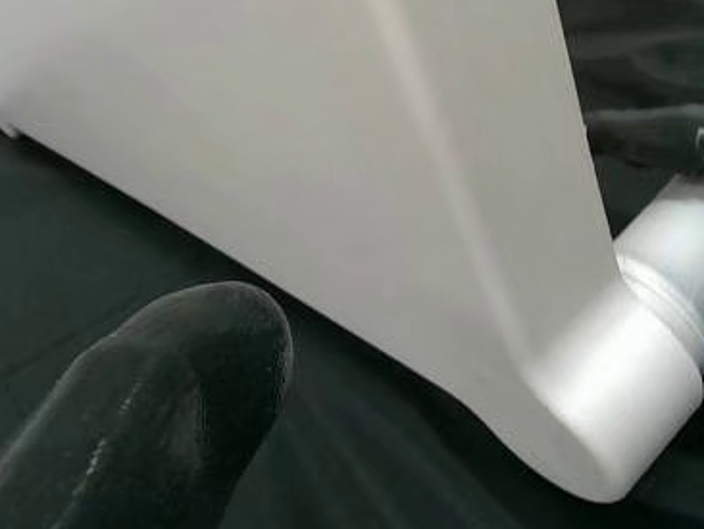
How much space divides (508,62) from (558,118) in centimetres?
2.0

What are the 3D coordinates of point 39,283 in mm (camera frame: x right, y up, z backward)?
(-154, -10, -411)

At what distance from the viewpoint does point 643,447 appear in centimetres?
19.0

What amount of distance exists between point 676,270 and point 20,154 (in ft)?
1.462

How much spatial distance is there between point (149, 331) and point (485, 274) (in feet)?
0.330

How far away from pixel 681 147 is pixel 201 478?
0.570 feet

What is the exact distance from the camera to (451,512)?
0.245 m

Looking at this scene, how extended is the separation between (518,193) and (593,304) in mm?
41

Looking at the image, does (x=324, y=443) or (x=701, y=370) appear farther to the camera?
(x=324, y=443)

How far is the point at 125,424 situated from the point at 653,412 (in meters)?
0.151

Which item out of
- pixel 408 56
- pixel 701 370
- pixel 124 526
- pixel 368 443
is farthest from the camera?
pixel 368 443

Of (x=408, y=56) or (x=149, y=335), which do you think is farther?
(x=408, y=56)

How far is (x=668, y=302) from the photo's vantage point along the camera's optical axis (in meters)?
0.194

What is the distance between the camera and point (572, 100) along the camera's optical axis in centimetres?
15.9

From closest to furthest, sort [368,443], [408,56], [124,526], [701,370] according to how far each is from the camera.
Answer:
[124,526], [408,56], [701,370], [368,443]

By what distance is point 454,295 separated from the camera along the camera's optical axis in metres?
0.186

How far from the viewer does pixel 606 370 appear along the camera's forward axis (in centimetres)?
18.2

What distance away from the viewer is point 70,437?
0.067 metres

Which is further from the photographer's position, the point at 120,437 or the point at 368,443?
the point at 368,443

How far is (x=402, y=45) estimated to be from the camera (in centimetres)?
13.5

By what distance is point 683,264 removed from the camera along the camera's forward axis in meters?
0.201

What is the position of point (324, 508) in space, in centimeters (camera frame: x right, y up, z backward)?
(-0.9, -8.0, -25.9)

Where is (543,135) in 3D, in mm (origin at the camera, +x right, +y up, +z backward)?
(40, 27, -159)
